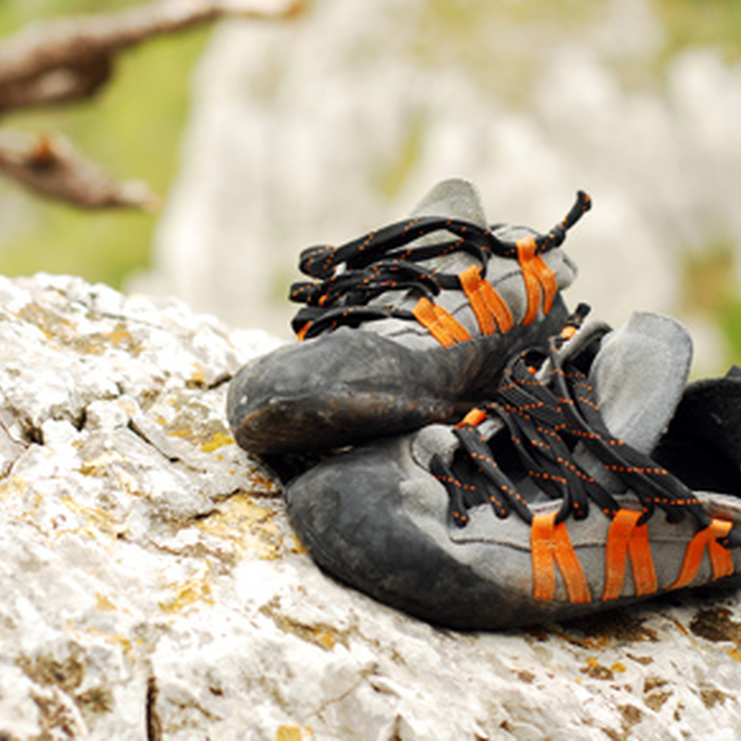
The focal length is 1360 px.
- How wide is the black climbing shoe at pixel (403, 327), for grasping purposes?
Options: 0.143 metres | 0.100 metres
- 0.100 metres
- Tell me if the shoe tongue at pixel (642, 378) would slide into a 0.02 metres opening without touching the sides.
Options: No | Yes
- No
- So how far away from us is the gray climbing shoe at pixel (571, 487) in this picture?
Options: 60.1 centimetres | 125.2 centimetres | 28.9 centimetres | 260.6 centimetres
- 60.1 centimetres
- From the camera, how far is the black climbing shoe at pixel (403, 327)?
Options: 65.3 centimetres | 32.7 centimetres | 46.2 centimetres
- 65.3 centimetres
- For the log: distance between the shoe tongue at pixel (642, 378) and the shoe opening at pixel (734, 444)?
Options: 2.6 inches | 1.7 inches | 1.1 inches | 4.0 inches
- 2.6 inches
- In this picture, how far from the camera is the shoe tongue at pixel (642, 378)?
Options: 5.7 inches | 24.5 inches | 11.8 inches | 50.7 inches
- 24.5 inches
